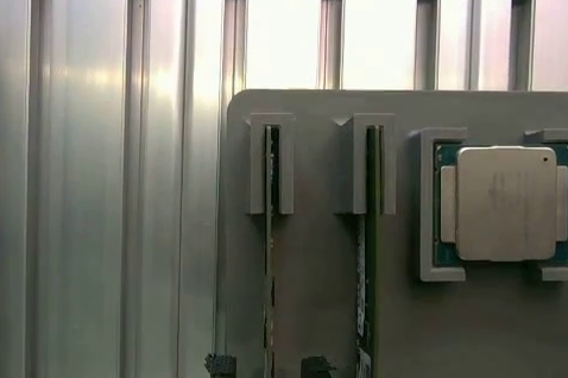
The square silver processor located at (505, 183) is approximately 4 cm in width.
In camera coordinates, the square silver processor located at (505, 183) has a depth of 17 cm.
